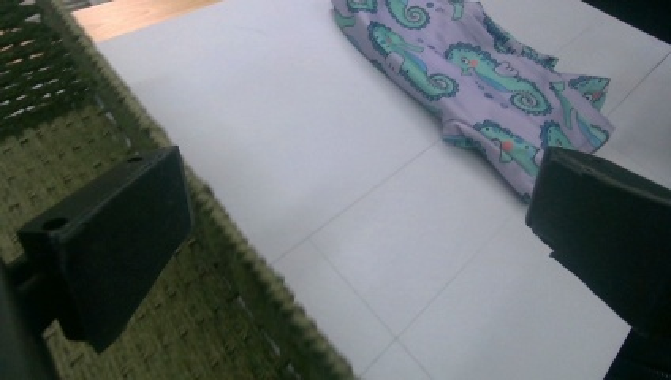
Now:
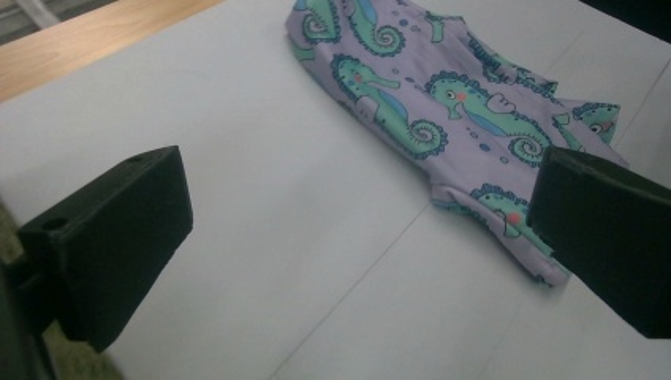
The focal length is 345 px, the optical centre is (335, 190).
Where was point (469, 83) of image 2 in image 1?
[481, 53]
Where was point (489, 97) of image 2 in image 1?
[497, 64]
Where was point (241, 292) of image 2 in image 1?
[286, 180]
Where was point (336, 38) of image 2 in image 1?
[373, 10]
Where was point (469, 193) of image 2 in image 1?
[472, 126]
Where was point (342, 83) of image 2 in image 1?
[376, 42]
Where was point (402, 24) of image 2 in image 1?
[429, 6]
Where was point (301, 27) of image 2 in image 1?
[345, 1]
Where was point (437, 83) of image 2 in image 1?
[454, 51]
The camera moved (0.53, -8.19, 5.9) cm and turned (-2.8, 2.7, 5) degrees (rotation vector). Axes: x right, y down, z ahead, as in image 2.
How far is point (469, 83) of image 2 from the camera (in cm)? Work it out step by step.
In image 1: (481, 53)
Lens distortion: small
Without the rotation = (481, 53) rotated by (2.8, -2.7, -5) degrees = (452, 24)
Disparity in y = 24 - 83 = -59 px
Pixels from centre = 24 - 190 = -166 px
Depth = (focal length * move down - pixels from centre * move ahead) / disparity = (345 * (-8.19) - (-166) * 5.9) / (-59) = (-2825.55 - (-979.4)) / (-59) = -1846.15 / (-59) = 31.3 cm
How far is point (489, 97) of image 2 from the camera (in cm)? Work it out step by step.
In image 1: (497, 64)
Lens distortion: small
Without the rotation = (497, 64) rotated by (2.8, -2.7, -5) degrees = (468, 34)
Disparity in y = 34 - 97 = -63 px
Pixels from centre = 34 - 190 = -156 px
Depth = (focal length * move down - pixels from centre * move ahead) / disparity = (345 * (-8.19) - (-156) * 5.9) / (-63) = (-2825.55 - (-920.4)) / (-63) = -1905.15 / (-63) = 30.2 cm
